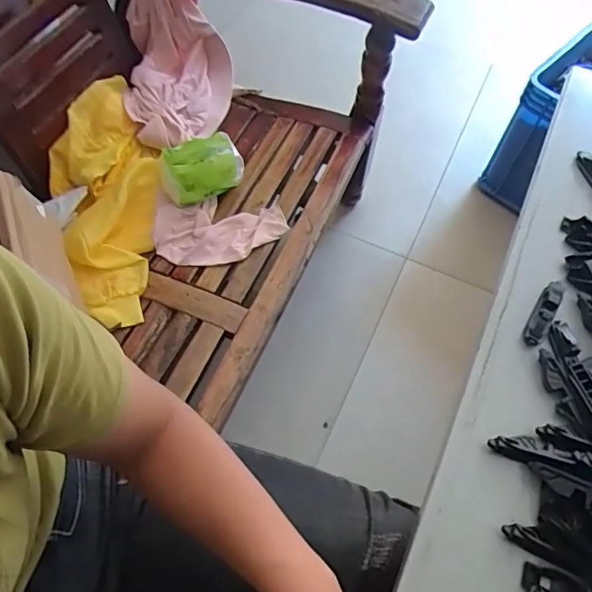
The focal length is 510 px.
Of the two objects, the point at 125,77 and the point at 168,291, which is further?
the point at 125,77

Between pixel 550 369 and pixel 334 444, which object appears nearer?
pixel 550 369

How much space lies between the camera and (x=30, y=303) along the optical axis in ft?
0.78

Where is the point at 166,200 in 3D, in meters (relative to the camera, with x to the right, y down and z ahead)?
(-0.231, -0.172, 0.909)

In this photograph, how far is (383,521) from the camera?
505mm

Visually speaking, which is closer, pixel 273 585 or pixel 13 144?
pixel 273 585

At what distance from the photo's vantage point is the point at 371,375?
1.09 metres

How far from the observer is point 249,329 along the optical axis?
31.00 inches

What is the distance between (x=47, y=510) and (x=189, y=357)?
0.34 m

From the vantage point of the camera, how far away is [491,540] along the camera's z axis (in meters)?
0.41

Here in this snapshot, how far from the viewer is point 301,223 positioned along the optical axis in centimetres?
89.2

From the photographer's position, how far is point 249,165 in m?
0.99

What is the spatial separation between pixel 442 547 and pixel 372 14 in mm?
827

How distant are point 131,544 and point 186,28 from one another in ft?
3.80

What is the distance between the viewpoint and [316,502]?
528 mm

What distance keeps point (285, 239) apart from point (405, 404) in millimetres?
421

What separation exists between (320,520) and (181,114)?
0.87m

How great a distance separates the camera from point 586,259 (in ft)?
1.75

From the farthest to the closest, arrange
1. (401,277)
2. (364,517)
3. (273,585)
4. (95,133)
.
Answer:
(401,277) > (95,133) > (364,517) > (273,585)

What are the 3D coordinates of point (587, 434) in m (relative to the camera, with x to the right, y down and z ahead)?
(0.249, 0.118, 0.434)

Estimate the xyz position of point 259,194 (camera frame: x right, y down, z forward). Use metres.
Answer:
(-0.068, -0.186, 0.933)

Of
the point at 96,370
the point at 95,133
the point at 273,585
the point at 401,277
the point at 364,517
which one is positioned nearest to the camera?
the point at 96,370

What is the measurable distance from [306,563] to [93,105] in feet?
2.92
